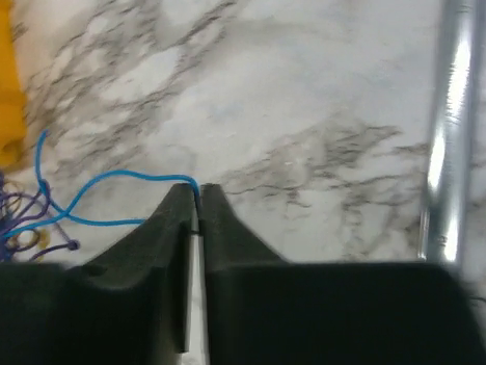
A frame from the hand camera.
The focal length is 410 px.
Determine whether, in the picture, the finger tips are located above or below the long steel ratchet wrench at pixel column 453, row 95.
below
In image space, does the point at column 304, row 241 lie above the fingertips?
no
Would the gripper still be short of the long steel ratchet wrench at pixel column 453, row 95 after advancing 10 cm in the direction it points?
no
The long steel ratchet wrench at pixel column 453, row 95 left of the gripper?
no
